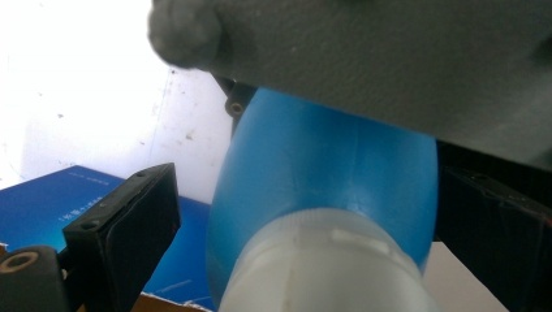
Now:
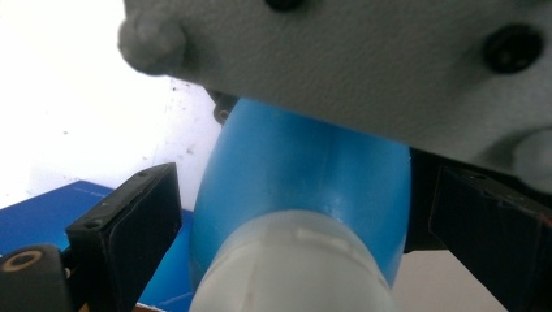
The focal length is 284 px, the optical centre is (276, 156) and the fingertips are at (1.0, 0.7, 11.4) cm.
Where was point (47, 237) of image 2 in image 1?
[41, 222]
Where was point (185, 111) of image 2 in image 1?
[185, 95]
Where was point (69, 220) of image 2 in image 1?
[65, 207]
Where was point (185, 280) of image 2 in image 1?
[184, 266]
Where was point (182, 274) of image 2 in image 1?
[180, 261]
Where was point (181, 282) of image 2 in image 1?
[179, 269]
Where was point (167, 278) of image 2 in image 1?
[164, 266]
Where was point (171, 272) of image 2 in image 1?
[168, 259]
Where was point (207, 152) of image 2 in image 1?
[208, 139]
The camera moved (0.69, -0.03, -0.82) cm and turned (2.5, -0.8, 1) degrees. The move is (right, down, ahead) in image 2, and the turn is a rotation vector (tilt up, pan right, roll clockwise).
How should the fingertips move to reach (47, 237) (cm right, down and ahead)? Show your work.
Same point in image 1: (41, 222)
Lens distortion: small
Without the rotation = (41, 222) rotated by (-2.5, 0.8, -1) degrees = (46, 238)
Disparity in x = 46 - 47 = -1 px, too small to triangulate
Estimated depth ~ 24.0 cm
Right of the camera ~ -19.6 cm
Down from the camera ~ 6.9 cm
From the fingertips = (right, down, depth) - fingertips = (-19.6, 6.9, 24.0) - (1.0, 0.7, 11.4) = (-20.6, 6.2, 12.6) cm
Between the fingers? no
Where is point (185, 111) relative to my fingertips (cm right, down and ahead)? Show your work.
Same point in image 1: (185, 95)
Lens distortion: small
Without the rotation = (185, 95) rotated by (-2.5, 0.8, -1) degrees = (189, 110)
Disparity in x = 189 - 185 = 4 px, too small to triangulate
Estimated depth ~ 33.8 cm
Right of the camera = (x - centre x) * depth / focal length = (185 - 276) * 33.8 / 284 = -10.8 cm
Down from the camera = (y - centre y) * depth / focal length = (111 - 156) * 33.8 / 284 = -5.4 cm
From the fingertips = (right, down, depth) - fingertips = (-10.8, -5.4, 33.8) - (1.0, 0.7, 11.4) = (-11.8, -6.1, 22.4) cm
Between the fingers? no
